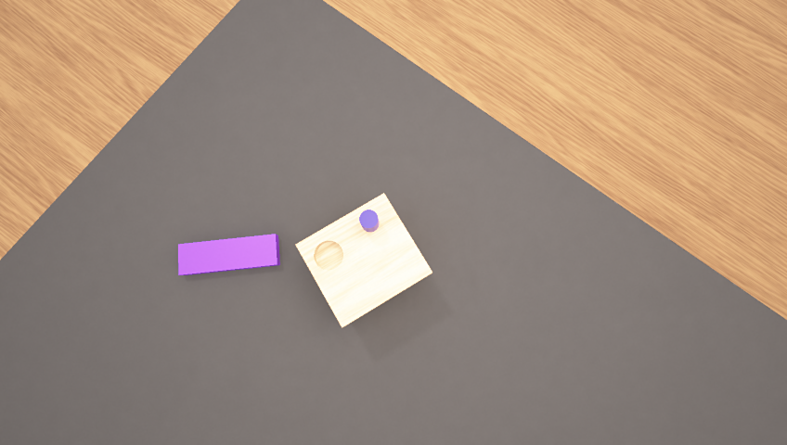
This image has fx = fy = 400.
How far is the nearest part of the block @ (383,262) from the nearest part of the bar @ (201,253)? 2.5 centimetres
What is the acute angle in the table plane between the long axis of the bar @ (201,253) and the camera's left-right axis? 6°
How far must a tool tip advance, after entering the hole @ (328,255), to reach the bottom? 0.8 centimetres
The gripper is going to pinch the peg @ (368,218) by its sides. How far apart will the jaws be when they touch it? 1.2 centimetres
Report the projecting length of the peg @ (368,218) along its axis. 1.8 centimetres
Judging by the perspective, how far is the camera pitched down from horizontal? 80°
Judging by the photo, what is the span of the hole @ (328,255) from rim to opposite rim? 2.0 centimetres
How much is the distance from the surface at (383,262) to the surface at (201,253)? 15.0 centimetres
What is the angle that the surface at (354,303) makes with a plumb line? 90°
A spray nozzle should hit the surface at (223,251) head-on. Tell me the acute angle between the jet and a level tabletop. 90°
